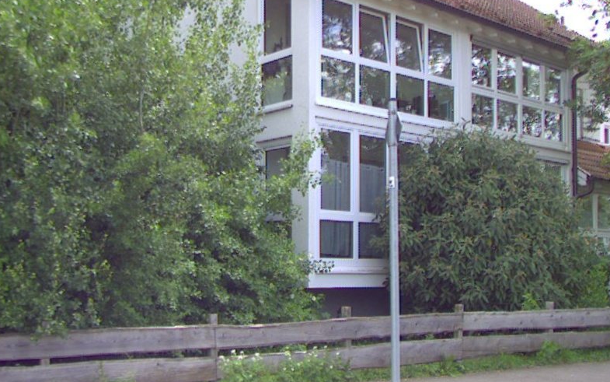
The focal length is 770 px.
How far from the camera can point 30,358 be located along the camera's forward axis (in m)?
8.48

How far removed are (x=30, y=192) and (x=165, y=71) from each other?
3535mm

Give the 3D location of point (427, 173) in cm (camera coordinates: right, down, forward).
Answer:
(204, -26, 1362)

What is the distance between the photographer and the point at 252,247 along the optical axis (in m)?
11.8

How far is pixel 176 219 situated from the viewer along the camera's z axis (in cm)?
1023

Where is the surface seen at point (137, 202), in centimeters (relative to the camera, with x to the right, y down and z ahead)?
(-196, 12, 878)

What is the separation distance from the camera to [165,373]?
828 centimetres

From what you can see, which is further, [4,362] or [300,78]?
[300,78]

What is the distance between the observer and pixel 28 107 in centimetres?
788

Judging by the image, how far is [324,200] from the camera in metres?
15.2

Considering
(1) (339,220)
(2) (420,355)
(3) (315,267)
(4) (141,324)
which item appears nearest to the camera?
(4) (141,324)

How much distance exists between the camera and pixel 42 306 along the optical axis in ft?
24.7

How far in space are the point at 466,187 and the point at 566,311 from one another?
2.47 metres

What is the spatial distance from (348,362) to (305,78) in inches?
204

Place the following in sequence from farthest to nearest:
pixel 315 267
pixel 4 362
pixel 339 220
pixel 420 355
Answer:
pixel 339 220
pixel 315 267
pixel 420 355
pixel 4 362

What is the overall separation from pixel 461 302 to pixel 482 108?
8355 mm

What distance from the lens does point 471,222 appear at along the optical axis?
1317cm

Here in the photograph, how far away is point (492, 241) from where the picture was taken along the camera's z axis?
43.4 ft

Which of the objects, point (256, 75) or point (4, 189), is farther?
point (256, 75)

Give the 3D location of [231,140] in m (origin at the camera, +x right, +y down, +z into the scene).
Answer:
(-1.14, -0.74, 11.68)

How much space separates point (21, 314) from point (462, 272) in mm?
7720

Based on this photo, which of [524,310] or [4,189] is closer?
[4,189]

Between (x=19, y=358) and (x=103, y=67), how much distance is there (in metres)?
3.19
